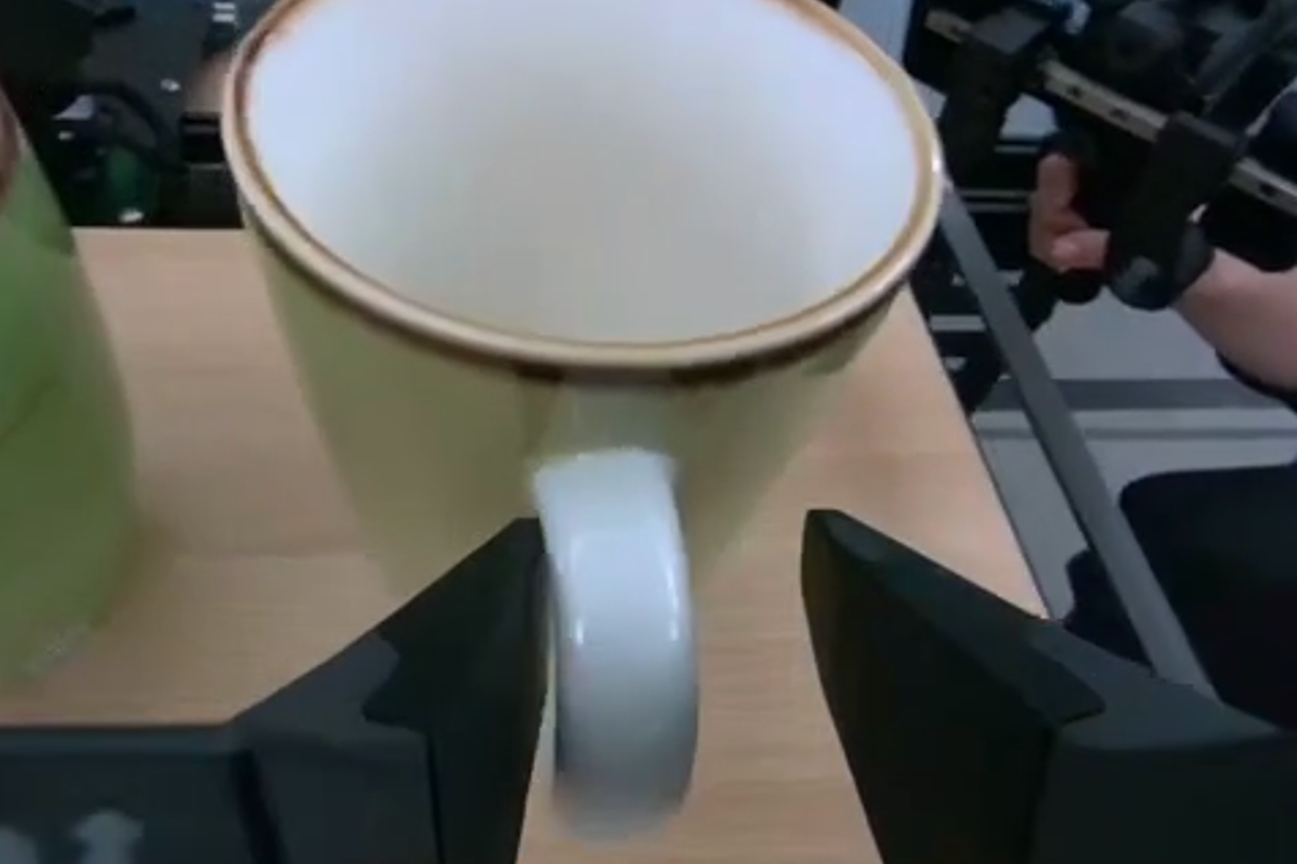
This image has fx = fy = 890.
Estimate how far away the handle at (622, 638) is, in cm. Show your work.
Real size ≈ 1.5 cm
Edges: (553, 643), (692, 634)
Size in the image = √((692 − 553)² + (643 − 634)²) = 139 px
Distance from the camera = focal length × real size ÷ size in the image = 890 × 1.5 ÷ 139 = 9.6 cm
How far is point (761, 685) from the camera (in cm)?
20.2
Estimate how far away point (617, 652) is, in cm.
9.0
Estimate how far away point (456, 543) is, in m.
0.132
